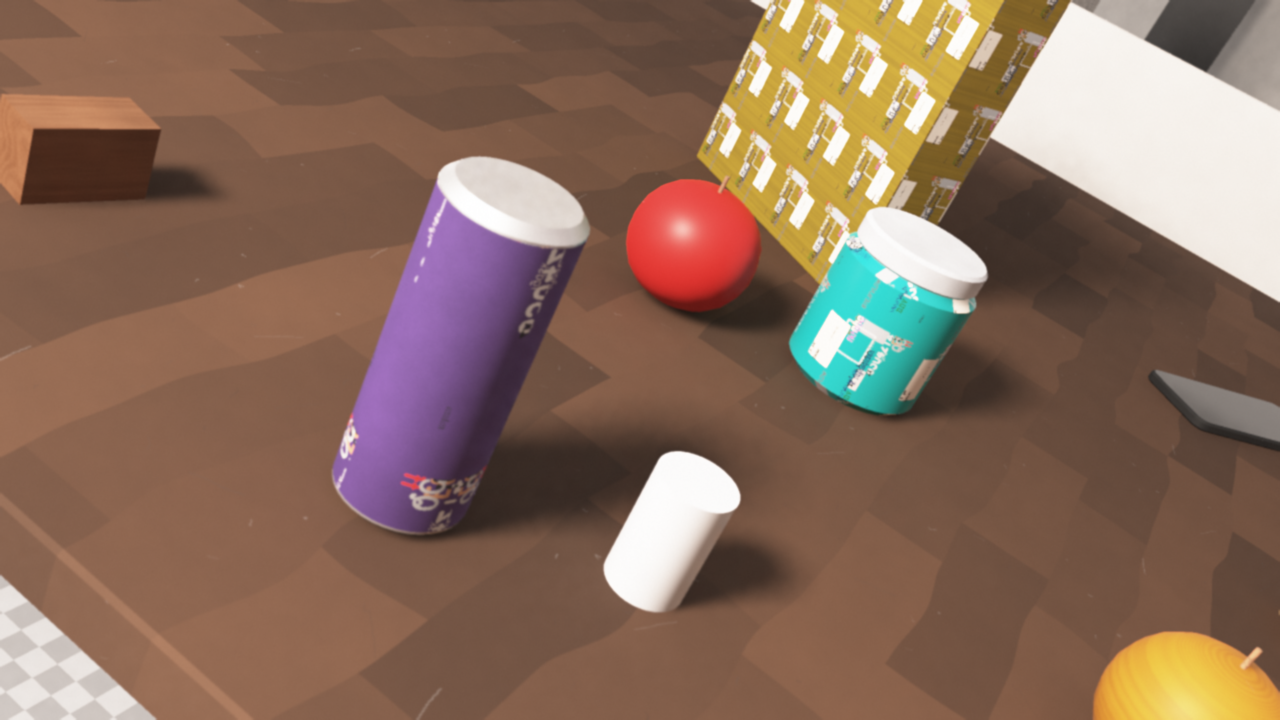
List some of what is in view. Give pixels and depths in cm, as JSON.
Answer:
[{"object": "block", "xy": [75, 148], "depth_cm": 50.8}, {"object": "can", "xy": [458, 343], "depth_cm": 38.7}]

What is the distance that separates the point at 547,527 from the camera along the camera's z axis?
471 mm

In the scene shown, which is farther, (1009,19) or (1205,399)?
(1205,399)

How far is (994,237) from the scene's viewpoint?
1.101 m

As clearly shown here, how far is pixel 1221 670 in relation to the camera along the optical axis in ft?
1.501

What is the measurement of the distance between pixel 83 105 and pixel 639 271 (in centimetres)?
29.2

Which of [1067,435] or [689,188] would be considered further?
[1067,435]

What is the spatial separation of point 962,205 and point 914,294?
1.818 ft

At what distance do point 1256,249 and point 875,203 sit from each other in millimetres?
825

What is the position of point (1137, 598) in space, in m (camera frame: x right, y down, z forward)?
(0.264, 0.127, 0.626)

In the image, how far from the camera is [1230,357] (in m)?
1.092

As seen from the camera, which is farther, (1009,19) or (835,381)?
(1009,19)

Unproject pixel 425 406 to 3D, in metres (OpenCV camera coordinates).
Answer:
(-0.073, 0.016, 0.400)

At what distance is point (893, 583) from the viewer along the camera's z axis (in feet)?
1.773

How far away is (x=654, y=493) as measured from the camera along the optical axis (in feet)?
1.436

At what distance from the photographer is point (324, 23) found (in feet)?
2.760

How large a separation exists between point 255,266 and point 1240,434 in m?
0.736

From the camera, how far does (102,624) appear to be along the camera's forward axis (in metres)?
0.361
